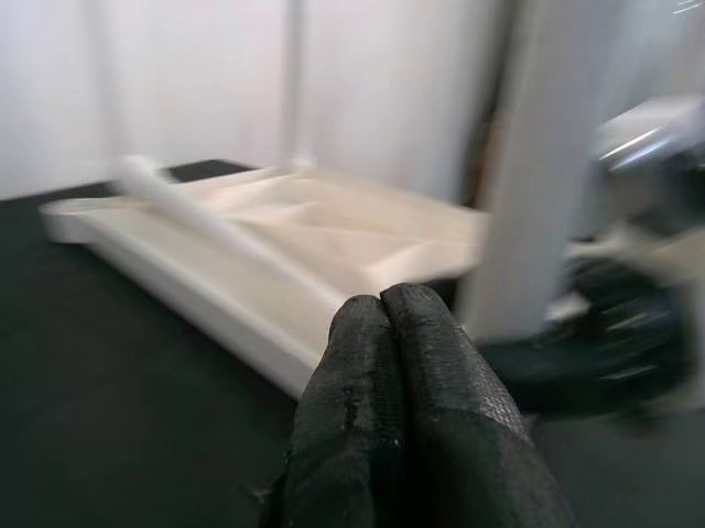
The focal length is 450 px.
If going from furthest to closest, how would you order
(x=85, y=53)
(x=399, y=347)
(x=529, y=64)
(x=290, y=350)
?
(x=85, y=53) > (x=290, y=350) > (x=529, y=64) > (x=399, y=347)

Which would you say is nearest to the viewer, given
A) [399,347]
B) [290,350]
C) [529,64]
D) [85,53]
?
[399,347]

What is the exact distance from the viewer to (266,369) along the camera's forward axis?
0.967 feet

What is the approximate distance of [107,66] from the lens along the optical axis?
587 millimetres

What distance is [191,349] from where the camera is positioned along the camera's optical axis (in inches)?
12.41

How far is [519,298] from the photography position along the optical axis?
0.155 metres

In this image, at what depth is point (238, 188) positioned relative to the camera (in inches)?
21.44

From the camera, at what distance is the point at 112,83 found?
601mm

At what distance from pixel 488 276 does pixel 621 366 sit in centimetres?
5.2

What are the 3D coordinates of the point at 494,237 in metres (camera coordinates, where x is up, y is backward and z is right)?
(0.010, -0.152, 0.047)

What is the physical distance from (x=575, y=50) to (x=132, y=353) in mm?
303

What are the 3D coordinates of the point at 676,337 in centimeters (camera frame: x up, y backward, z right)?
(-2.4, -15.2, 10.9)

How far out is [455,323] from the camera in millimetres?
77

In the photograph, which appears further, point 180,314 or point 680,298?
point 180,314

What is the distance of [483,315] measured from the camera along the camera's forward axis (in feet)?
0.529

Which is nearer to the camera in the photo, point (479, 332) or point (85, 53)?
point (479, 332)

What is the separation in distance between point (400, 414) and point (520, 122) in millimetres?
107

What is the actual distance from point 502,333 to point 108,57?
0.639 m

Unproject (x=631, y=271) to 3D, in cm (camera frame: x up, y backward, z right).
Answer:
(-0.2, -15.3, 9.4)

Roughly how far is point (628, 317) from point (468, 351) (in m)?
0.111

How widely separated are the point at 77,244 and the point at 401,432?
0.480m

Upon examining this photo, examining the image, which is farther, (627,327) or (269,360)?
(269,360)

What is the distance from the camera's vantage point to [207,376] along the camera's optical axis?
0.954 ft
